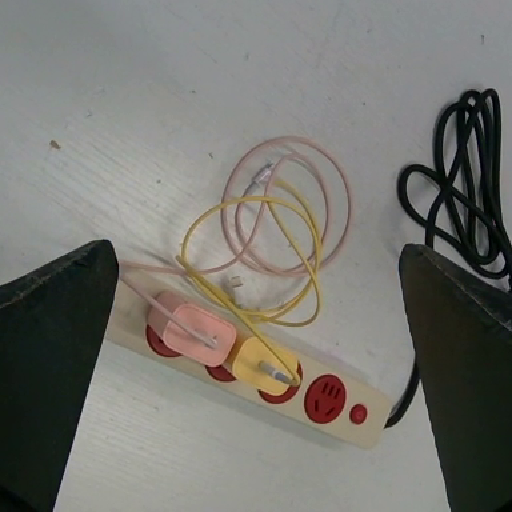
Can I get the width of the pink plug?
The pink plug: about 2.7cm.

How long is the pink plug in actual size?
That's around 5.6cm.

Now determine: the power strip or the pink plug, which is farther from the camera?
The power strip lies farther out.

